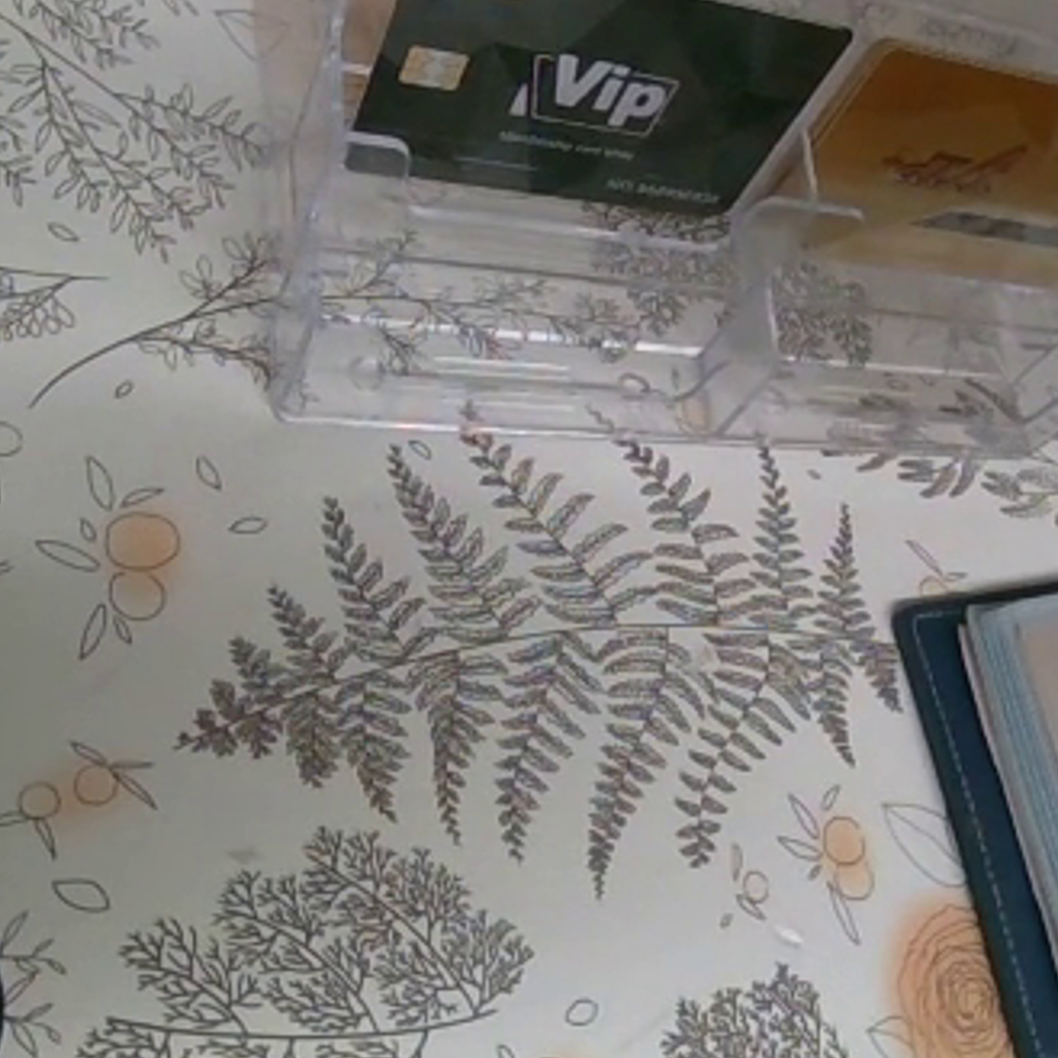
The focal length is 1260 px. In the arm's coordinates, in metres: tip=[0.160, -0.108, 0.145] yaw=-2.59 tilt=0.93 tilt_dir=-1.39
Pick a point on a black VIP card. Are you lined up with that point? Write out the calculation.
Black VIP card: at (596, 82)
Where the gripper would land if lowered vertically: (233, 979)
Gap right in the image ≈ 0.040 m
Gap up in the image ≈ 0.153 m
Image right, in the arm's axes = (cos(yaw), sin(yaw)) = (cos(-2.59), sin(-2.59)) = (-0.852, -0.524)
Image up, in the arm's axes = (-sin(yaw), cos(yaw)) = (0.524, -0.852)
Move = gap right × image right + gap up × image up = 0.040 × (-0.852, -0.524) + 0.153 × (0.524, -0.852) = (0.046, -0.151) m
Target = tip + move = (0.160, -0.108) + (0.046, -0.151) = (0.206, -0.259) m
Length of the move = √(0.046² + (-0.151)²) = 0.158 m
Lined up (within 0.02 m)? 0.158 ≥ 0.02, so no
